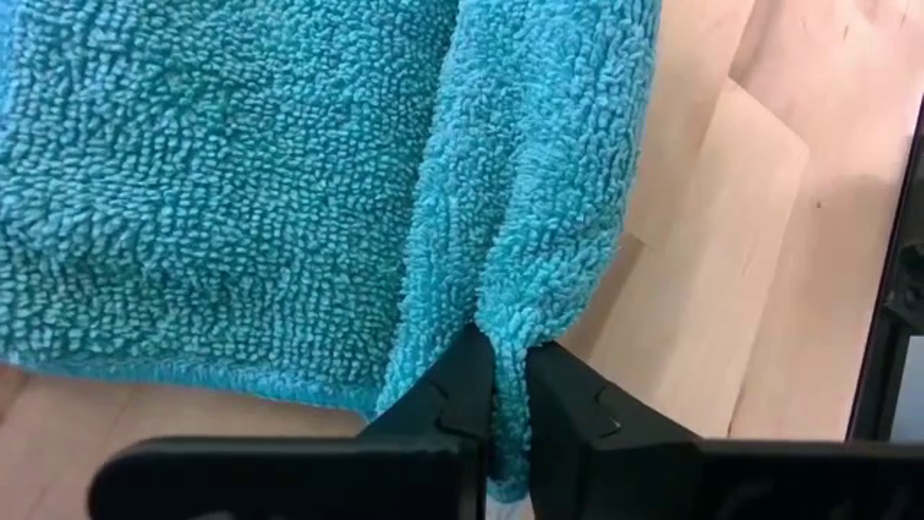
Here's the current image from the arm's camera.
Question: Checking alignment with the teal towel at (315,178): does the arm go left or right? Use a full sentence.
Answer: Horizontally, the teal towel at (315,178) is offset from the gripper to the left.

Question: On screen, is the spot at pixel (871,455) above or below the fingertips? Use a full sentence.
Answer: In the picture, the spot at pixel (871,455) is below the fingertips.

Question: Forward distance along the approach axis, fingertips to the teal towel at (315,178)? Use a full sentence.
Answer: Counting only the direction the gripper points, the teal towel at (315,178) is ahead of the jaw tips by 0.9 cm.

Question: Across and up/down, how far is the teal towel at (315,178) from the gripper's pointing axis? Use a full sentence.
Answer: The sideways and vertical offset from the gripper's axis to the teal towel at (315,178) is 4.4 cm to the left and 3.7 cm up.

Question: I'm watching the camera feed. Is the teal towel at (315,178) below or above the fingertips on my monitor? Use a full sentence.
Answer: In the picture, the teal towel at (315,178) is above the fingertips.

